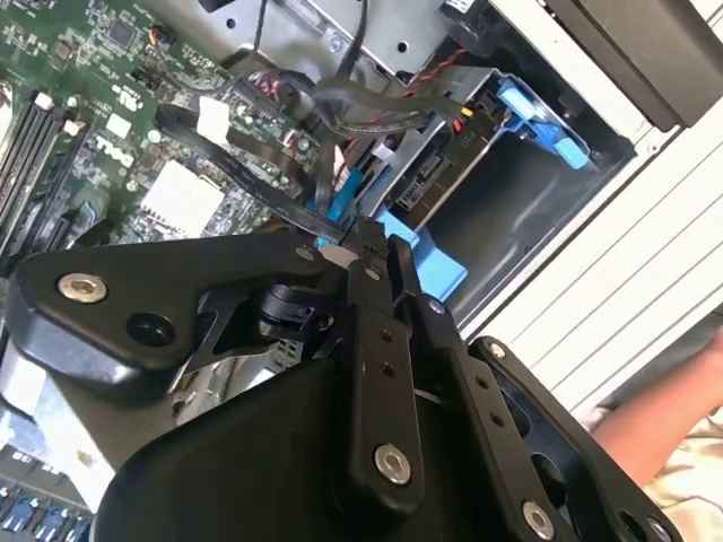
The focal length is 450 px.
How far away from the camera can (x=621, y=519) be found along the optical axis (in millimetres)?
78

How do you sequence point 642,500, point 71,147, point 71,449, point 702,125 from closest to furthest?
point 71,449
point 642,500
point 71,147
point 702,125

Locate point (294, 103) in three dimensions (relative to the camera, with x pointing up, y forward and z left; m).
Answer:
(0.115, 0.306, 0.046)

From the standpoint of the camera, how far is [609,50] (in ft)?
0.529

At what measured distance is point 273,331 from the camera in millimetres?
106

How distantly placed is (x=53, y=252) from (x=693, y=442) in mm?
785

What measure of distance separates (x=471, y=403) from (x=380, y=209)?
131mm

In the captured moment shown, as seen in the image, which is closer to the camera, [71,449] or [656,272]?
[71,449]

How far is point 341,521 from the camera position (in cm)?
6.2

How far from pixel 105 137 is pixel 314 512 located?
0.321 meters

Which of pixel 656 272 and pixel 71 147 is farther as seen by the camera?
pixel 656 272

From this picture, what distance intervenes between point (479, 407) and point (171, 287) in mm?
61

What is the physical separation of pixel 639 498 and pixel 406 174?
0.493ft

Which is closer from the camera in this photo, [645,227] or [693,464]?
[645,227]

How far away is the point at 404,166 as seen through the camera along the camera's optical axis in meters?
0.202

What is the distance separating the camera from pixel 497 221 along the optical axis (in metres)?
0.249

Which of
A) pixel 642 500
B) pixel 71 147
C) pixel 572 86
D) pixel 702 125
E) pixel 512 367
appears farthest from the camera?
pixel 702 125

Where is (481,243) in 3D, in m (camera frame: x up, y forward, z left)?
(0.015, 0.248, -0.067)

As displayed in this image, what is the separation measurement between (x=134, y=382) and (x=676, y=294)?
0.478 metres

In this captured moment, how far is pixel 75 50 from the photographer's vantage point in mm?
280

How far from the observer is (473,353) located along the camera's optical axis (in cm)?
11.4

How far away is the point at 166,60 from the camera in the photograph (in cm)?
28.6

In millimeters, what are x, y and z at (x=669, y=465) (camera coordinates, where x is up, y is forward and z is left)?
(-265, 599, -418)
